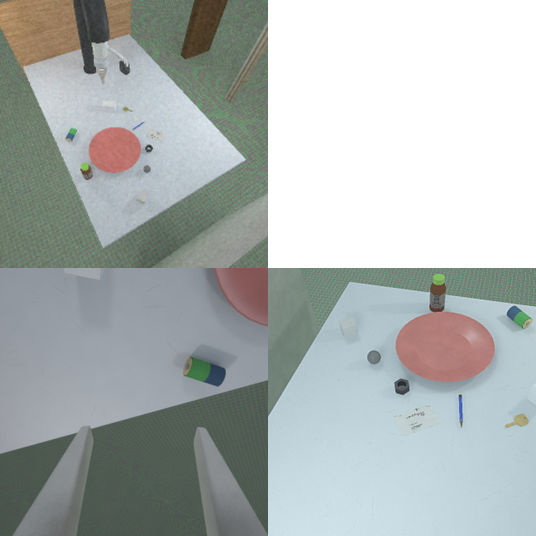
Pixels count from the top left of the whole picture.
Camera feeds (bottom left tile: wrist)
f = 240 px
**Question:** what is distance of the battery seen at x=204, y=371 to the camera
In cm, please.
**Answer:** The camera is 37.8 cm from the battery seen at x=204, y=371.

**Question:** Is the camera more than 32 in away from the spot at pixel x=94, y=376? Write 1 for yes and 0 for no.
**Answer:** 0

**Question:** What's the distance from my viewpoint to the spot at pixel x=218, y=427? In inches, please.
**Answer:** Roughly 61.7 in.

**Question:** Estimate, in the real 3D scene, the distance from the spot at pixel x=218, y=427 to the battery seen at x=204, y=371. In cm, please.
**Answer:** Estimated: 128.9 cm.

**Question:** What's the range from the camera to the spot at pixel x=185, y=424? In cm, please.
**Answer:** It's about 156.9 cm away.

